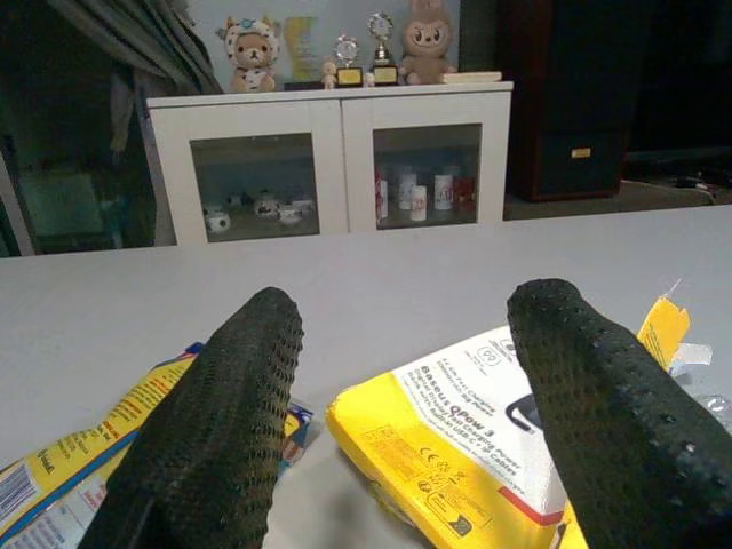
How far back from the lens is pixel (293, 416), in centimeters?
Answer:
23.7 centimeters.
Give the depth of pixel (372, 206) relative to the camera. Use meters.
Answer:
1.030 meters.
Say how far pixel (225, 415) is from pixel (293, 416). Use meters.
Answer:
0.183 meters.
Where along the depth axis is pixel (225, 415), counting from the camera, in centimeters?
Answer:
6.3 centimeters.
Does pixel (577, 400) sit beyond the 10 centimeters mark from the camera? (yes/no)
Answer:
No.
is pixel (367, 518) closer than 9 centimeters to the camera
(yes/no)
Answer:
No.
